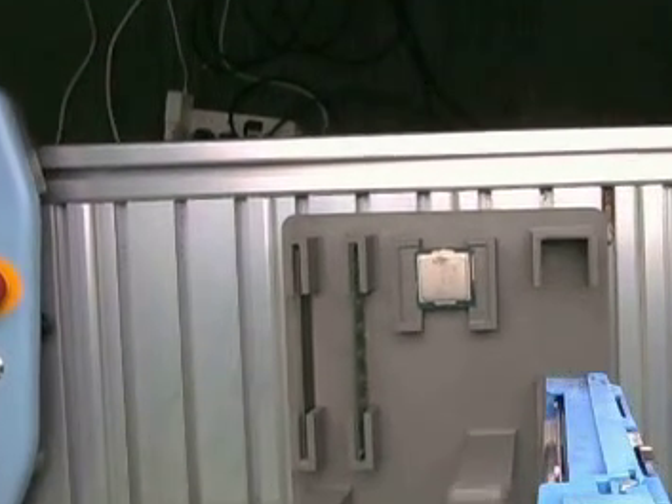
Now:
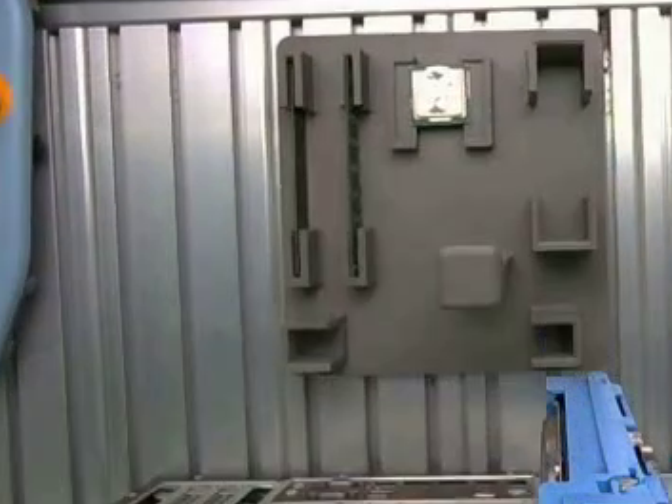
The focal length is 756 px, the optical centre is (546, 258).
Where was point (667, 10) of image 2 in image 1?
[670, 186]
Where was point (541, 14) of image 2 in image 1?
[545, 190]
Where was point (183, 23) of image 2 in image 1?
[189, 199]
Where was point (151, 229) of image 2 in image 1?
[158, 403]
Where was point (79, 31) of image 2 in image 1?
[86, 207]
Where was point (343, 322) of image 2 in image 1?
[350, 497]
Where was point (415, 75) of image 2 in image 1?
[421, 259]
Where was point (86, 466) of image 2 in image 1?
out of view
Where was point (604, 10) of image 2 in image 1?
[608, 187]
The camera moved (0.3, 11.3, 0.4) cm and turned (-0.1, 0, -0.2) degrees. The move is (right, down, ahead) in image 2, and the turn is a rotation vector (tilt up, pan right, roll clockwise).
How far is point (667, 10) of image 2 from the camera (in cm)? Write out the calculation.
Match in image 1: (670, 186)
Lens distortion: small
Without the rotation = (670, 186) rotated by (0.1, 0, 0.2) degrees = (670, 185)
Disparity in y = 185 - 10 = 175 px
Pixels from centre = 185 - 258 = -73 px
Depth = (focal length * move down - pixels from centre * move ahead) / disparity = (756 * 11.3 - (-73) * 0.4) / 175 = (8542.8 - (-29.2)) / 175 = 8572 / 175 = 49.0 cm
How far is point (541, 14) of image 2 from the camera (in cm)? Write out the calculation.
Match in image 1: (545, 190)
Lens distortion: small
Without the rotation = (545, 190) rotated by (0.1, 0, 0.2) degrees = (545, 189)
Disparity in y = 189 - 14 = 175 px
Pixels from centre = 189 - 258 = -69 px
Depth = (focal length * move down - pixels from centre * move ahead) / disparity = (756 * 11.3 - (-69) * 0.4) / 175 = (8542.8 - (-27.6)) / 175 = 8570.4 / 175 = 49.0 cm
